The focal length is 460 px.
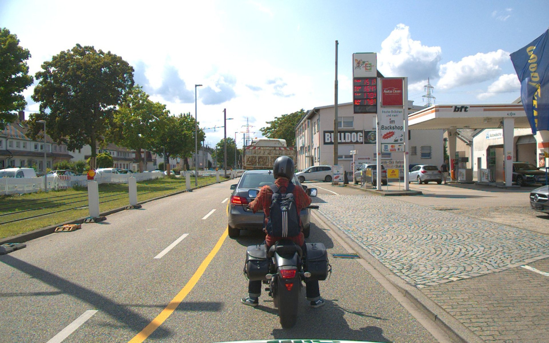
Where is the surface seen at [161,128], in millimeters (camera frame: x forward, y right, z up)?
(59518, -15085, 4922)

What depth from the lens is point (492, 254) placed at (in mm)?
7683

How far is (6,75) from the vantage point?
2339 centimetres

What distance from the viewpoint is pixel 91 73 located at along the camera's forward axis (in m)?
43.3

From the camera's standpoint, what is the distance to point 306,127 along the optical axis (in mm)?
67212

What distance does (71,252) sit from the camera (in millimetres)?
8807

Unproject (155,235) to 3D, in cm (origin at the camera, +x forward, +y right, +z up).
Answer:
(1085, -290, -148)

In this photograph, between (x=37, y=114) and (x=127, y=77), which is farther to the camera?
(x=127, y=77)

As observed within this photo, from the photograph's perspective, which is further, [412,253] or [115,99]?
[115,99]

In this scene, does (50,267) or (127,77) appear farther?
(127,77)

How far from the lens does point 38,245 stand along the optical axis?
10005mm

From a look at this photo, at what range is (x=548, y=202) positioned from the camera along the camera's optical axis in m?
12.5

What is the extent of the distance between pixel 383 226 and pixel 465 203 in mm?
7593

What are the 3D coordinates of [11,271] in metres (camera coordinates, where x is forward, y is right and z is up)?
(7.34, -4.26, -1.56)

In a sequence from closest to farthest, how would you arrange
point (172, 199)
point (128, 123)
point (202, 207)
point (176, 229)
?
point (176, 229)
point (202, 207)
point (172, 199)
point (128, 123)

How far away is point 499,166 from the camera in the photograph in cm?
3019

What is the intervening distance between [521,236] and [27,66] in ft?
88.6

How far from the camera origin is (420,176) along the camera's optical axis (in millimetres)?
36024

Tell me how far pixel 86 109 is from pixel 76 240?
30.8 meters

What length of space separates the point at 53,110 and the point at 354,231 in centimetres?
3903

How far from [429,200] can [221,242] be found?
12.9m

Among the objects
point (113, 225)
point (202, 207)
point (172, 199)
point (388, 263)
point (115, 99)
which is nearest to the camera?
point (388, 263)

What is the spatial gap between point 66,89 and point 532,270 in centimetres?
3912
